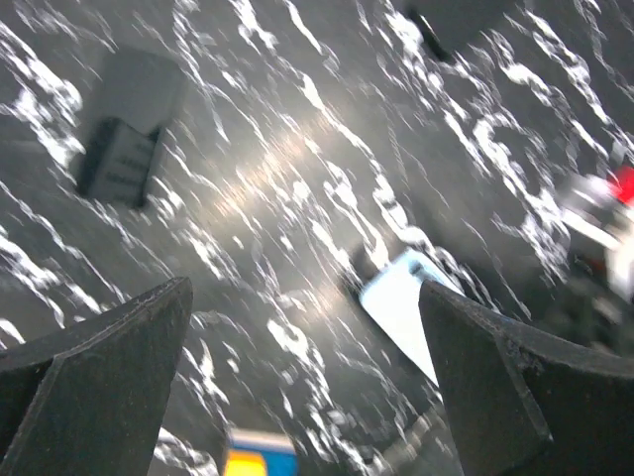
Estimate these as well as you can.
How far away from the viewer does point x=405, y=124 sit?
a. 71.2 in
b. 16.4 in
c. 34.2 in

b

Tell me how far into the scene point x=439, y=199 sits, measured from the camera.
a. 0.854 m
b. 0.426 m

b

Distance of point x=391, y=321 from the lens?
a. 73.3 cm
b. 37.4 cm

b

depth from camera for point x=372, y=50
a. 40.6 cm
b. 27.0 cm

a

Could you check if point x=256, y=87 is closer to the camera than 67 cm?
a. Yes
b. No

a

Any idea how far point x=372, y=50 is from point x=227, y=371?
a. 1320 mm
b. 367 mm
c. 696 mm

b

